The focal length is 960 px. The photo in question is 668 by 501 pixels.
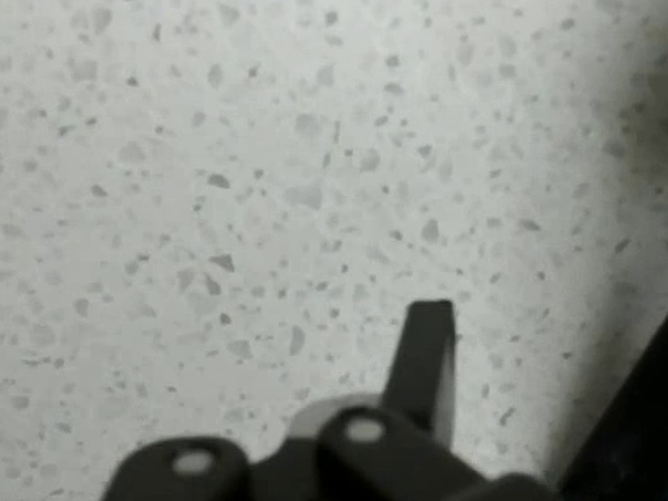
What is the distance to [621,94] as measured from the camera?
0.580ft

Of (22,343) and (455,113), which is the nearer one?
(455,113)

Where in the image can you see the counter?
(140, 153)

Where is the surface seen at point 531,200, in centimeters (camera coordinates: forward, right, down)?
(18.8, 3.9, -1.0)

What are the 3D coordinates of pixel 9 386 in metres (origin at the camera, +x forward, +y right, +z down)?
(0.221, -0.066, 0.029)

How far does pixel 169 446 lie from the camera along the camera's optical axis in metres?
0.113

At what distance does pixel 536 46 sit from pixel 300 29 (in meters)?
0.044

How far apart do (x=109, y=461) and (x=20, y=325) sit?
0.036 meters

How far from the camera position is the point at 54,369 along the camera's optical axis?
21.8 centimetres

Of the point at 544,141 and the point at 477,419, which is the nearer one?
the point at 544,141

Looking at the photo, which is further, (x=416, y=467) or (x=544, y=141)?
(x=544, y=141)

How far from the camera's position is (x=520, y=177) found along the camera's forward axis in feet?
0.610

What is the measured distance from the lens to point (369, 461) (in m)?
0.111

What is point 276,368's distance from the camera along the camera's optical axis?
21.0 centimetres

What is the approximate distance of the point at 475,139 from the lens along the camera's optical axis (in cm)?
18.5

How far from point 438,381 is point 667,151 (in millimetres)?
79

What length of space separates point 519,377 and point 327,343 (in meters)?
0.041

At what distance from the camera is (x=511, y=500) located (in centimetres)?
9.3
